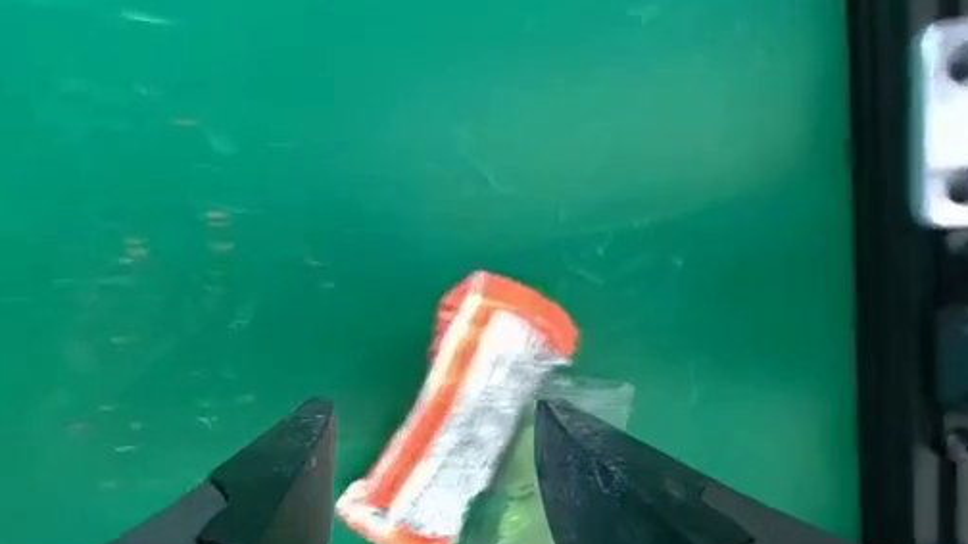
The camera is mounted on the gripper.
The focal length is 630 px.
the orange-and-silver candy at 458,412 left-right offset	7 millimeters to the right
TCP to the orange-and-silver candy at 458,412 along tool axis	50 millimeters
